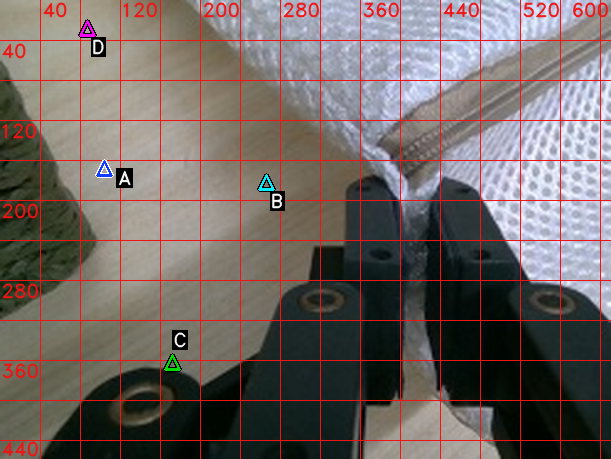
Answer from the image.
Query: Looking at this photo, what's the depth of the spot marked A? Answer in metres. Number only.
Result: 0.143
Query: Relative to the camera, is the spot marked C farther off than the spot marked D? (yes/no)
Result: No.
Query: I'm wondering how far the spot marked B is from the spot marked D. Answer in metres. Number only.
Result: 0.067
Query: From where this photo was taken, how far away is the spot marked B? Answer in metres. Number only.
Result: 0.149
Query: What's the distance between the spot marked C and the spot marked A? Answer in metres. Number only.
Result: 0.053
